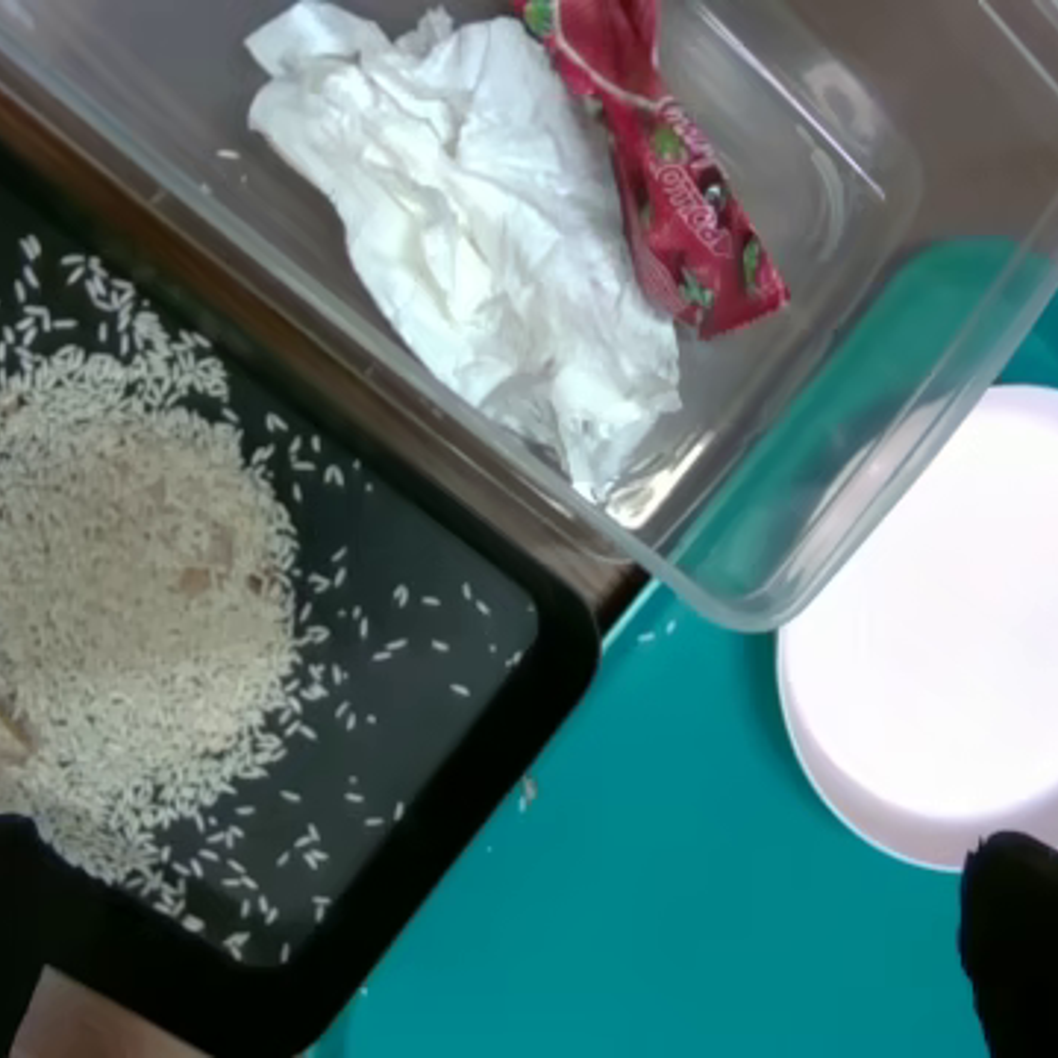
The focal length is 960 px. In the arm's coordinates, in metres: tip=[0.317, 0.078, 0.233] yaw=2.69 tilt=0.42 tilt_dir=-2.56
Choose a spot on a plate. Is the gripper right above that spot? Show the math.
Plate: at (1006, 630)
Spot straight below the gripper: (354, 562)
Gap right in the image ≈ 0.255 m
Gap up in the image ≈ -0.032 m
Image right, in the arm's axes = (cos(yaw), sin(yaw)) = (cos(2.69), sin(2.69)) = (-0.900, 0.436)
Image up, in the arm's axes = (-sin(yaw), cos(yaw)) = (-0.436, -0.900)
Move = gap right · image right + gap up · image up = 0.255 · (-0.900, 0.436) + (-0.032) · (-0.436, -0.900) = (-0.216, 0.140) m
New position = tip + move = (0.317, 0.078) + (-0.216, 0.140) = (0.101, 0.218) m
Length of the move = √((-0.216)² + 0.140²) = 0.257 m
Lined up (within 0.02 m)? 0.257 ≥ 0.02, so no
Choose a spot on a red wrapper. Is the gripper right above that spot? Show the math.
Red wrapper: at (662, 180)
Spot straight below the gripper: (354, 562)
Gap right in the image ≈ 0.088 m
Gap up in the image ≈ 0.118 m
Image right, in the arm's axes = (cos(yaw), sin(yaw)) = (cos(2.69), sin(2.69)) = (-0.900, 0.436)
Image up, in the arm's axes = (-sin(yaw), cos(yaw)) = (-0.436, -0.900)
Move = gap right · image right + gap up · image up = 0.088 · (-0.900, 0.436) + 0.118 · (-0.436, -0.900) = (-0.131, -0.068) m
New position = tip + move = (0.317, 0.078) + (-0.131, -0.068) = (0.186, 0.010) m
Length of the move = √((-0.131)² + (-0.068)²) = 0.148 m
Lined up (within 0.02 m)? 0.148 ≥ 0.02, so no
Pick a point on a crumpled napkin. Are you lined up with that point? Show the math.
Crumpled napkin: at (451, 221)
Spot straight below the gripper: (354, 562)
Gap right in the image ≈ 0.028 m
Gap up in the image ≈ 0.108 m
Image right, in the arm's axes = (cos(yaw), sin(yaw)) = (cos(2.69), sin(2.69)) = (-0.900, 0.436)
Image up, in the arm's axes = (-sin(yaw), cos(yaw)) = (-0.436, -0.900)
Move = gap right · image right + gap up · image up = 0.028 · (-0.900, 0.436) + 0.108 · (-0.436, -0.900) = (-0.072, -0.085) m
New position = tip + move = (0.317, 0.078) + (-0.072, -0.085) = (0.245, -0.007) m
Length of the move = √((-0.072)² + (-0.085)²) = 0.111 m
Lined up (within 0.02 m)? 0.111 ≥ 0.02, so no
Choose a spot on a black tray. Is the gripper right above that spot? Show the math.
Black tray: at (451, 753)
Spot straight below the gripper: (354, 562)
Gap right in the image ≈ 0.034 m
Gap up in the image ≈ -0.070 m
Image right, in the arm's axes = (cos(yaw), sin(yaw)) = (cos(2.69), sin(2.69)) = (-0.900, 0.436)
Image up, in the arm's axes = (-sin(yaw), cos(yaw)) = (-0.436, -0.900)
Move = gap right · image right + gap up · image up = 0.034 · (-0.900, 0.436) + (-0.070) · (-0.436, -0.900) = (0.000, 0.078) m
New position = tip + move = (0.317, 0.078) + (0.000, 0.078) = (0.317, 0.156) m
Length of the move = √(0.000² + 0.078²) = 0.078 m
Lined up (within 0.02 m)? 0.078 ≥ 0.02, so no
